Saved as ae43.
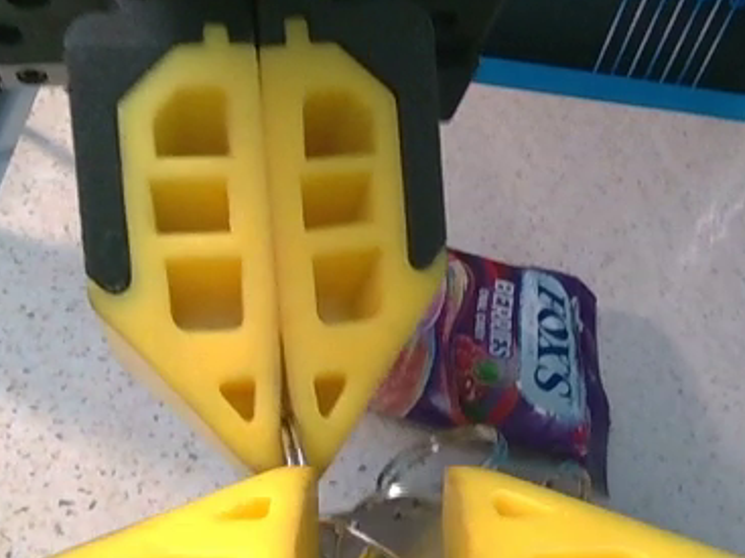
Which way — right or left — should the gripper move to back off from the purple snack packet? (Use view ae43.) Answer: left
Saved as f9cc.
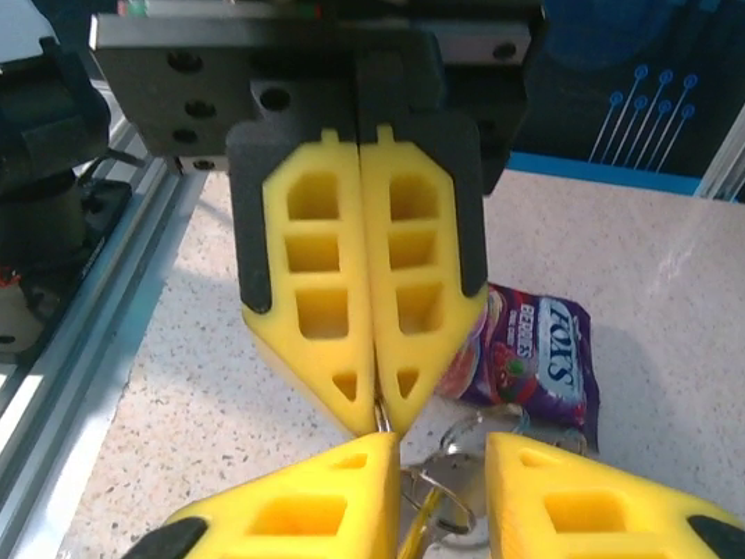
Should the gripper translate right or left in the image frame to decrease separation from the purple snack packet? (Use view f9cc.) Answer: right
